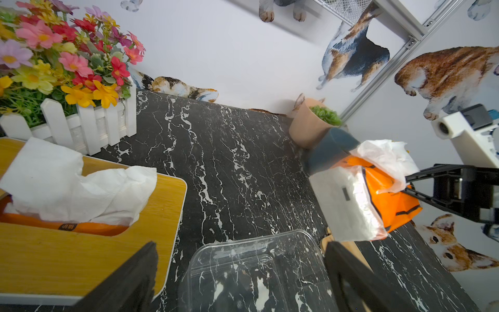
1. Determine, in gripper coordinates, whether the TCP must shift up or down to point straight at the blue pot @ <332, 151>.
Down.
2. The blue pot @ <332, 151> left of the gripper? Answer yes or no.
No.
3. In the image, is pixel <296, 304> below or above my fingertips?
Below.
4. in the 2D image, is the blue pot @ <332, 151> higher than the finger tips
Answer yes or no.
Yes.
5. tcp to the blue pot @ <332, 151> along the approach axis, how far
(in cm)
36 centimetres.
